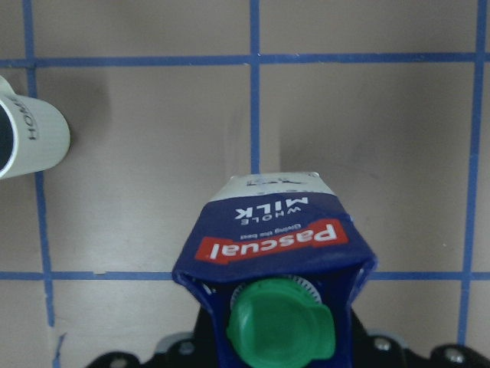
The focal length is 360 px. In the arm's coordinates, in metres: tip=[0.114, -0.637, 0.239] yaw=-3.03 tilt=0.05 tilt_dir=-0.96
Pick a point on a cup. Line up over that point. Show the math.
Cup: pixel (34, 132)
Going straight down, the gripper lands at: (263, 221)
Error right in the picture ≈ -0.206 m
Error up in the picture ≈ 0.100 m
Picture right, in the arm's axes = (cos(yaw), sin(yaw)) = (cos(-3.03), sin(-3.03)) = (-0.994, -0.111)
Picture up, in the arm's axes = (-sin(yaw), cos(yaw)) = (0.111, -0.994)
Move = error right × picture right + error up × picture up = -0.206 × (-0.994, -0.111) + 0.100 × (0.111, -0.994) = (0.216, -0.077) m
Target = tip + move = (0.114, -0.637) + (0.216, -0.077) = (0.330, -0.714) m
Length of the move = √(0.216² + (-0.077)²) = 0.229 m
Already lined up (within 0.02 m)? 0.229 ≥ 0.02, so no
